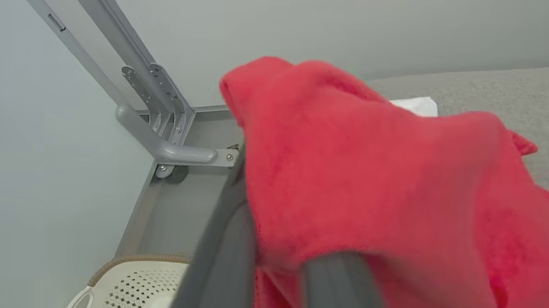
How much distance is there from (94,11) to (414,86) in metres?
0.614

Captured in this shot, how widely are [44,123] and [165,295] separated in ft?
1.301

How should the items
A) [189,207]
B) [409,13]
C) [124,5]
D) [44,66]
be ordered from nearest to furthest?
[44,66] < [409,13] < [124,5] < [189,207]

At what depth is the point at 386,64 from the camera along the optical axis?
0.692m

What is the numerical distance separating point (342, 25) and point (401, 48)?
0.415 feet

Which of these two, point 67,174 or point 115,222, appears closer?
point 67,174

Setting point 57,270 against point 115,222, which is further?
point 115,222

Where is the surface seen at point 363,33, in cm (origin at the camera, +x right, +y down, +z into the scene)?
(17.2, -23.2, 63.5)

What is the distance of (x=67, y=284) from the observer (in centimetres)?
59.7

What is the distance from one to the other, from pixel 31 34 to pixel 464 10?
28.57 inches

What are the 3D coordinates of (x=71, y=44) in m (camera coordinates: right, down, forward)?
(-0.365, -0.197, 0.581)

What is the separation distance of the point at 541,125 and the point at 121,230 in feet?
2.374

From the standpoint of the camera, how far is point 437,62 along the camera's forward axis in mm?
671

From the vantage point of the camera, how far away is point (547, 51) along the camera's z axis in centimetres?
61.8

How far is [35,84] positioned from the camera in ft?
1.707

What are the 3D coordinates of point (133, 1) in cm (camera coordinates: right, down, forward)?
(-28.3, -30.5, 64.1)

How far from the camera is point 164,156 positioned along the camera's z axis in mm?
812

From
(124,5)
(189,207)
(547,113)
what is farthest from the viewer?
(189,207)

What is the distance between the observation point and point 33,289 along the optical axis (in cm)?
53.5

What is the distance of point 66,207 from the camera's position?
0.589 metres

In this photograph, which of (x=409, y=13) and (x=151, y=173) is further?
(x=151, y=173)

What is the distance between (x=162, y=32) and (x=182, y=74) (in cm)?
12.2

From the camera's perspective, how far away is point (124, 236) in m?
0.727
